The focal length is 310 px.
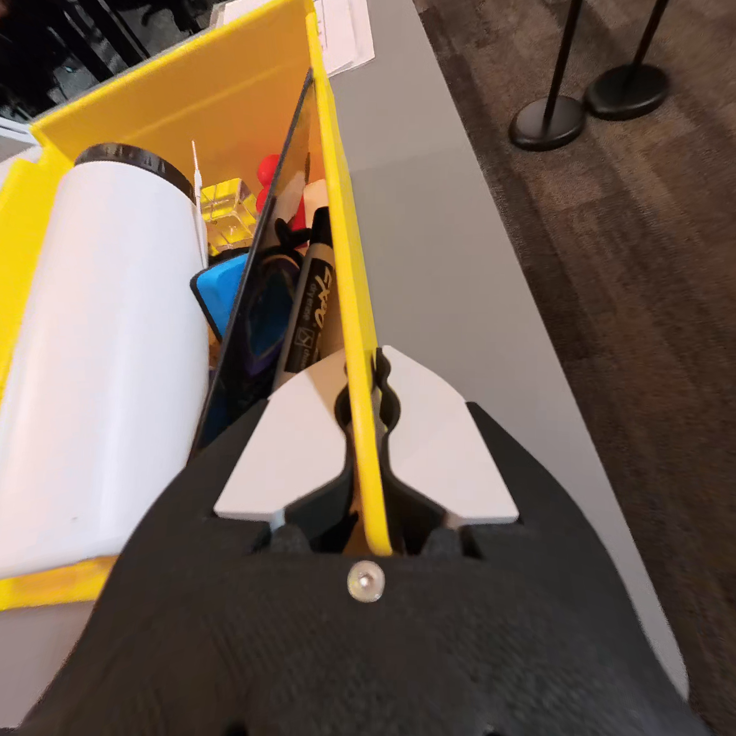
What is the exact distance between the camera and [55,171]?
8.48 inches

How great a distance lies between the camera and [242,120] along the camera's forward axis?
0.218 m

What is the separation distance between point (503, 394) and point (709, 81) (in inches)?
64.92

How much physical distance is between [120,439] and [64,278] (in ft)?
0.252

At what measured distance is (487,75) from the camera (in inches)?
51.44

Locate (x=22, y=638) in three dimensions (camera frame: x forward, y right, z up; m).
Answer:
(0.195, -0.218, -0.170)

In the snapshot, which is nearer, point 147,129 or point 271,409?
point 271,409

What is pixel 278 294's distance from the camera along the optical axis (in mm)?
153

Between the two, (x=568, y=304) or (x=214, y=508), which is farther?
(x=568, y=304)

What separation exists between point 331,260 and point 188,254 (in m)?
0.079

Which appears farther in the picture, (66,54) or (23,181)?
(66,54)

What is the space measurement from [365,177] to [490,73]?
5.244 ft

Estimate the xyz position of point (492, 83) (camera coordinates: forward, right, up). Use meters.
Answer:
(1.281, 0.516, 1.180)

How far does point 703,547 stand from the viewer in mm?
640

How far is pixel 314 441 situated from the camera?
0.081 metres

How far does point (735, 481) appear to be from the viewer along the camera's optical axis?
0.661 meters

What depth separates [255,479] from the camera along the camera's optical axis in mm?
71

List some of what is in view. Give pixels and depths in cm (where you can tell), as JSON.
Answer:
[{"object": "black cap", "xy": [138, 159], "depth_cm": 16.7}, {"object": "black dry-erase marker", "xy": [314, 294], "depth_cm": 15.5}, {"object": "clear cube", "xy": [227, 211]}, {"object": "dark divider", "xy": [258, 258], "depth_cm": 13.1}, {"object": "blue eraser", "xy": [219, 286], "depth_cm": 15.6}, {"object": "bin", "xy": [352, 268], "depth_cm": 10.3}]
